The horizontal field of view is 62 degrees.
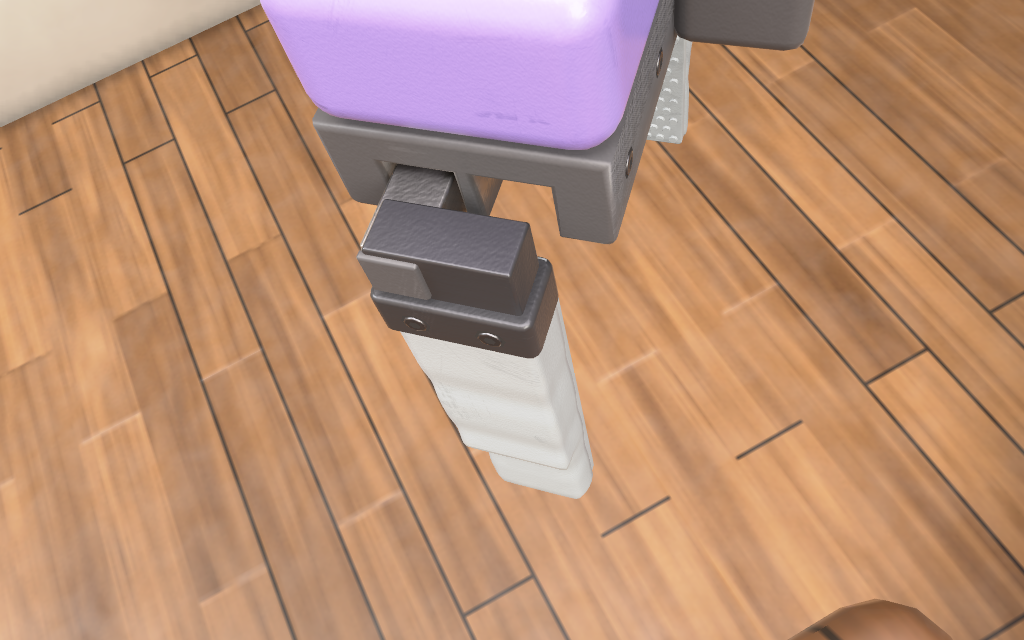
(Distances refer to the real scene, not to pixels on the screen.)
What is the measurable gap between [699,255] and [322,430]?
0.541m

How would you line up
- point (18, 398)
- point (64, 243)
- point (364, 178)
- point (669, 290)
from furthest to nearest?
point (64, 243) > point (18, 398) > point (669, 290) > point (364, 178)

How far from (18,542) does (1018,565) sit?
1.167 m

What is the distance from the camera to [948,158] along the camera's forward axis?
3.755ft

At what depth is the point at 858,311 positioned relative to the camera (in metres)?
1.057

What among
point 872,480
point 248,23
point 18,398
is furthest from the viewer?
point 248,23

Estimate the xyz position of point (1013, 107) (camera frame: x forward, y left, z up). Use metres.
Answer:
(1.168, -0.685, 0.290)

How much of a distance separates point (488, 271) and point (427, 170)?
23mm

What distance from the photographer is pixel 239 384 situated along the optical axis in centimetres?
114.3

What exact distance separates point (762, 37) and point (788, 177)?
1.094 meters

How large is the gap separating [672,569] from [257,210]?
790mm

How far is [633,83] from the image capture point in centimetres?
12.3

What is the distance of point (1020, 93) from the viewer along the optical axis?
46.35 inches

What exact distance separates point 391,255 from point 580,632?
87.6cm

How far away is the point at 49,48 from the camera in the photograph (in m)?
1.401

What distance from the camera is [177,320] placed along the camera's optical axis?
1209 millimetres

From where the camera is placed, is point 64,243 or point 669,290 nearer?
point 669,290

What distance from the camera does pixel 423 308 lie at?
0.441 ft

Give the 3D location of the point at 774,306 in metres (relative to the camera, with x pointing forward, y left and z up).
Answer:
(1.078, -0.331, 0.017)

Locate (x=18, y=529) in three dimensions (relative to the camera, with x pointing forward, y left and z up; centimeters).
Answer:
(108.9, 62.9, -26.7)

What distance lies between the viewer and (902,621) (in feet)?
0.737

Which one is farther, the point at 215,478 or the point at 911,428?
the point at 215,478

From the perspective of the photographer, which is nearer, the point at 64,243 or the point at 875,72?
the point at 875,72
